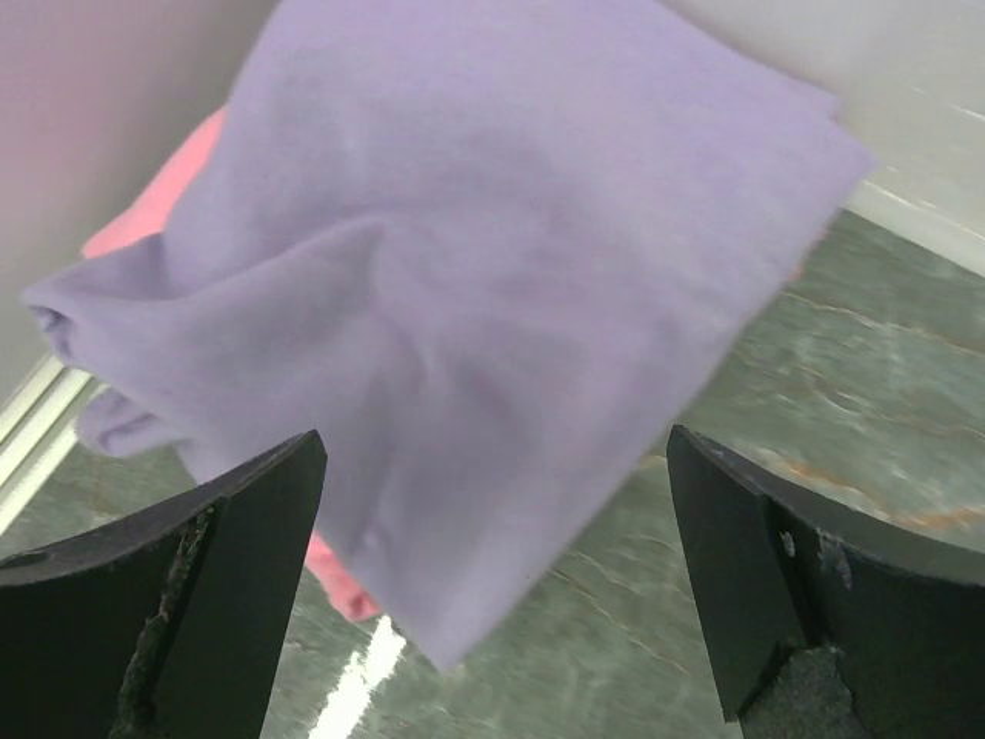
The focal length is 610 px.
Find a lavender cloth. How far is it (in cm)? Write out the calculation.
Position in the image: (480, 231)
Endpoints: (237, 84), (658, 435)
Size in pixels = √((658 - 237)² + (435 - 84)²) = 548 px
Actual size ≈ 18.2 cm
Depth = focal length × actual size / size in pixels = 610 × 18.2 / 548 = 20.3 cm
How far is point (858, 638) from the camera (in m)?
0.07
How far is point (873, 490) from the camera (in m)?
0.23
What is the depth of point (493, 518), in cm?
20.0
